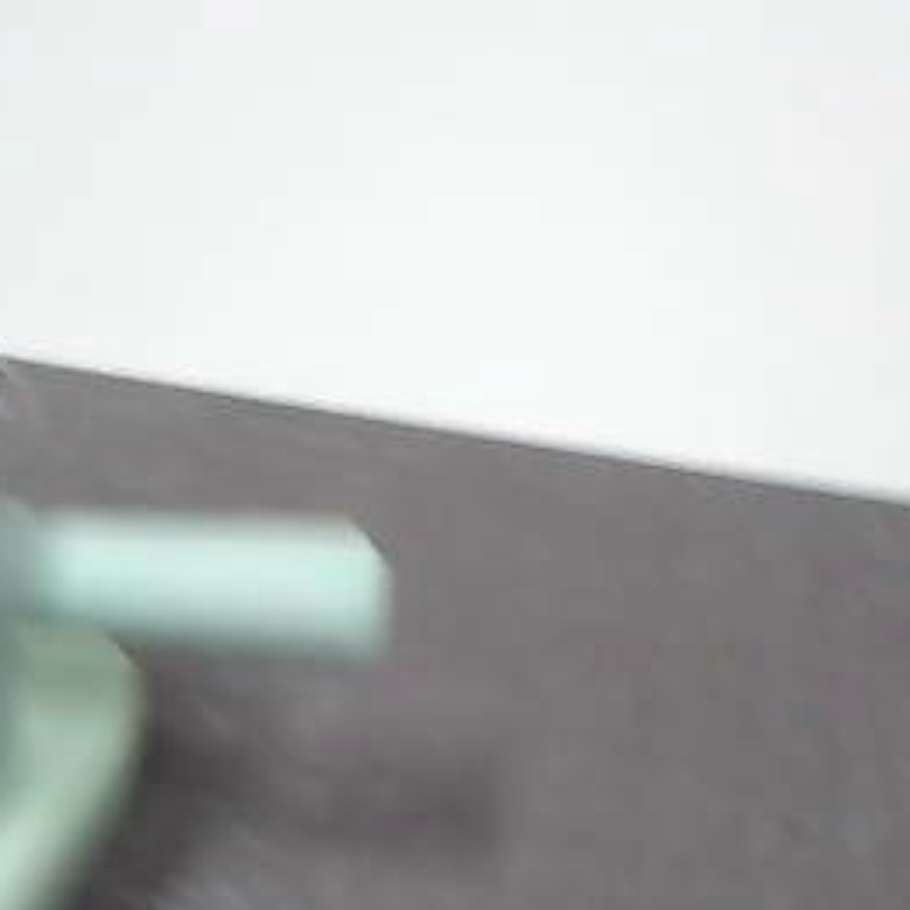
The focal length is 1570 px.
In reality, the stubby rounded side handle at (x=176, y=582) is 31mm wide.
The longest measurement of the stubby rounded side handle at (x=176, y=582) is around 79mm.
